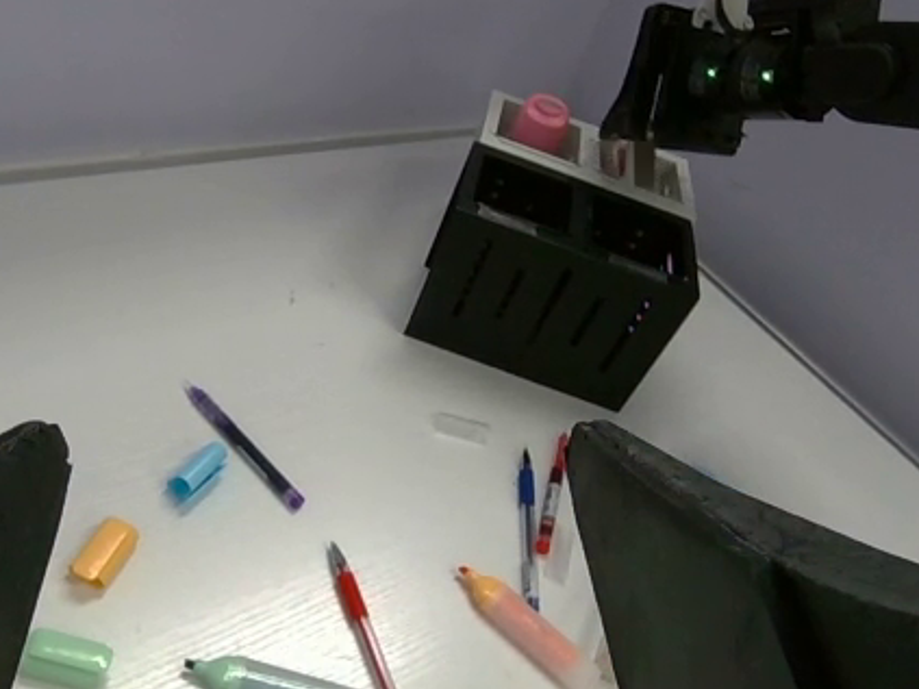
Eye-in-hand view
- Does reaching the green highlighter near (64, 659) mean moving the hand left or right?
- Left
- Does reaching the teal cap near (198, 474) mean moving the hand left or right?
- Left
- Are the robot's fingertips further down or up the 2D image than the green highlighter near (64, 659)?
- Up
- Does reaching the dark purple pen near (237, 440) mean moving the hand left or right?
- Left
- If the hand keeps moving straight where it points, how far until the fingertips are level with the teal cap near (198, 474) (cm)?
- ~18.3 centimetres
